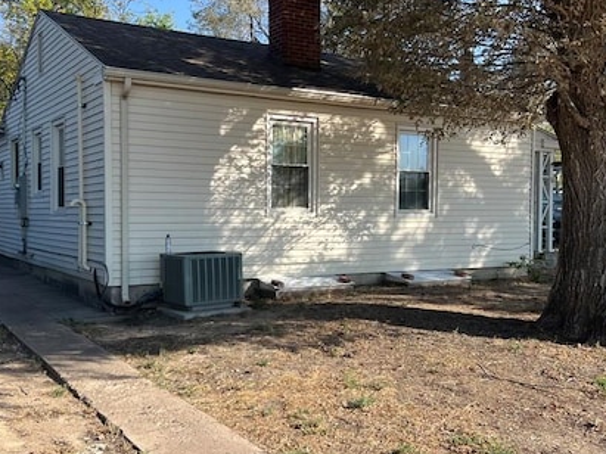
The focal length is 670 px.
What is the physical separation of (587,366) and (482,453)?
254 cm

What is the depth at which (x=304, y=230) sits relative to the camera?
412 inches

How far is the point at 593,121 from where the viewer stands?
675 cm

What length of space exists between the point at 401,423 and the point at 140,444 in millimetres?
1704

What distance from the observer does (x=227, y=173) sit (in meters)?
9.73

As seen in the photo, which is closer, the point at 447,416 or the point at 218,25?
the point at 447,416

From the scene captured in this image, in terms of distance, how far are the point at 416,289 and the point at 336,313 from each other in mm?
2684

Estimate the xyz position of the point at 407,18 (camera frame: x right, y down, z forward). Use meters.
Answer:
(1.03, -2.06, 6.61)

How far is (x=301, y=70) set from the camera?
37.7 ft

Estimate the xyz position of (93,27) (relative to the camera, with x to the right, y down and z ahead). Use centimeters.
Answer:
(-337, -322, 1076)

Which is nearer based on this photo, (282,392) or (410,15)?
(282,392)

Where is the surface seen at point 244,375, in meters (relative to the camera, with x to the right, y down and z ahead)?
(-0.51, 1.28, 5.78)

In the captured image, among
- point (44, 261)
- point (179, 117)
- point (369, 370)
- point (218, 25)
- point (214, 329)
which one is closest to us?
point (369, 370)

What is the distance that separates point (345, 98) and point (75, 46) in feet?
13.5

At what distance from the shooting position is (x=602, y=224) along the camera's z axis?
22.3ft

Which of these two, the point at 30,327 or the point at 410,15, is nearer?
the point at 410,15

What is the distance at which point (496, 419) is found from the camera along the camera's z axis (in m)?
4.61

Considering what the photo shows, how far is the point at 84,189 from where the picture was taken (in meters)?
9.57

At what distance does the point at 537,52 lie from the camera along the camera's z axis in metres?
6.46

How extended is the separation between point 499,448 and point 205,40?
9.70 m

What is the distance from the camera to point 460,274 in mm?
11866

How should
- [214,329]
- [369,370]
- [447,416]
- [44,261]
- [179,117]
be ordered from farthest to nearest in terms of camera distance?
[44,261]
[179,117]
[214,329]
[369,370]
[447,416]

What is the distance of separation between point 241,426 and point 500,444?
165 centimetres
